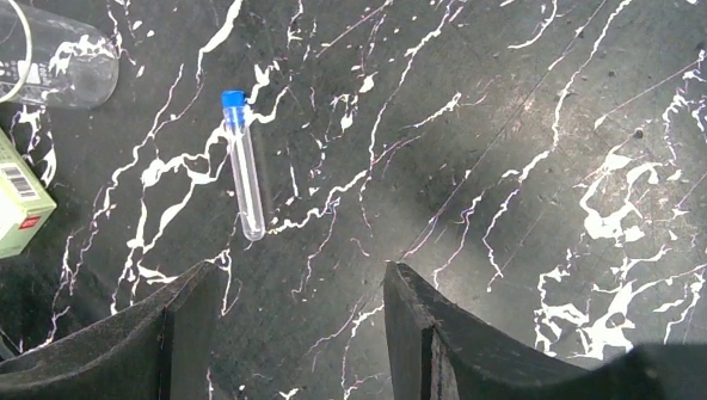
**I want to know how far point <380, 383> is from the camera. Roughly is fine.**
285mm

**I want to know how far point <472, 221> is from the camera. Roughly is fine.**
263mm

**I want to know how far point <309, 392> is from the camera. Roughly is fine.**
298mm

